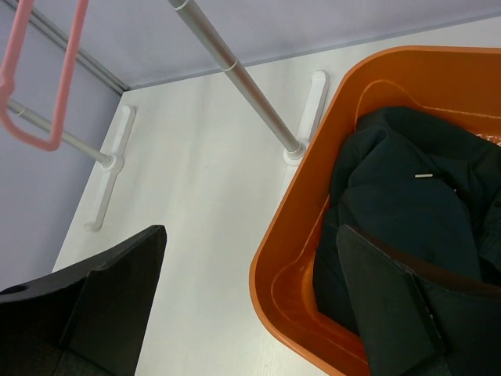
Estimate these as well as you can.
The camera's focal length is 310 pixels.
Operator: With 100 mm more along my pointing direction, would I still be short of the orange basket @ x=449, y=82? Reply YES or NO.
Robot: YES.
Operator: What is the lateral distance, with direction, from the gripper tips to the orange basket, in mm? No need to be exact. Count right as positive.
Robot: 256
